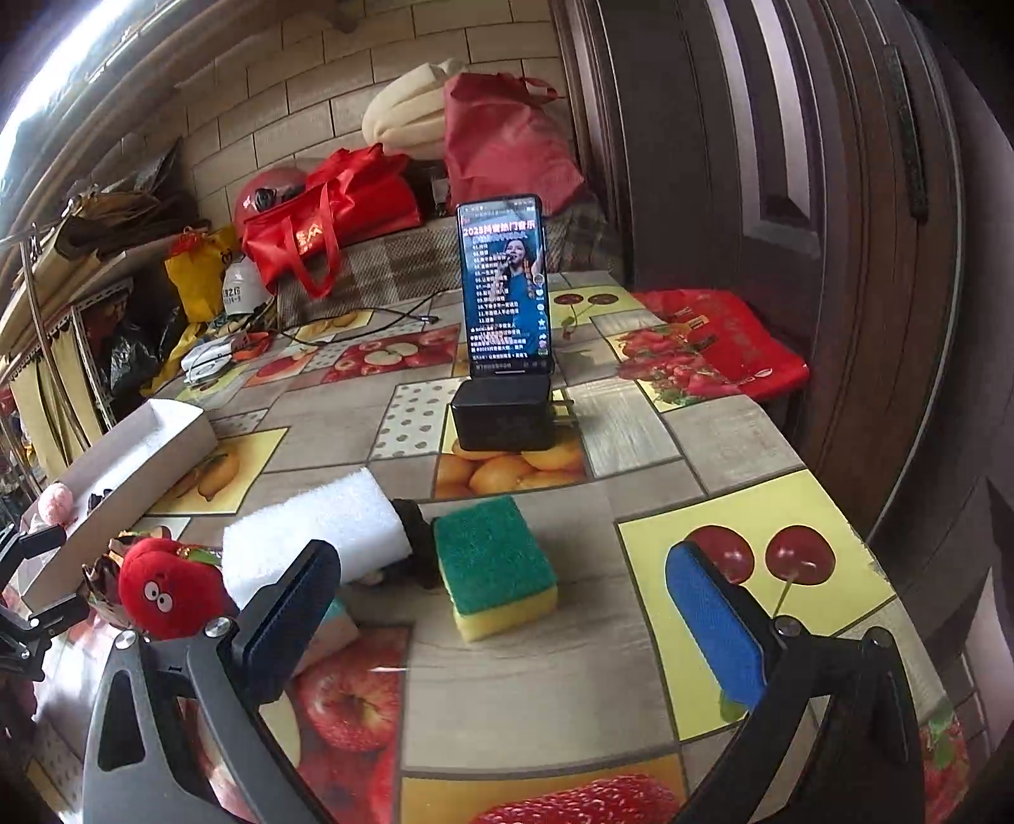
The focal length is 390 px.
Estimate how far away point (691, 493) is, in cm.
20.1
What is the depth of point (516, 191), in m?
0.609
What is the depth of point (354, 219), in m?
0.653
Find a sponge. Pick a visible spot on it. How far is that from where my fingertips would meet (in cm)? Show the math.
Where the fingertips would meet: at (505, 538), depth ≈ 12.9 cm
Sponge: at (495, 563), depth ≈ 15.7 cm
Forward = object depth − fingertip depth = 15.7 − 12.9 = 2.8 cm
Right of the fingertips ≈ -0.4 cm
Down from the fingertips ≈ 1.9 cm
Total distance = √(forward² + right² + down²) = √(2.8² + (-0.4)² + 1.9²) = 3.4 cm
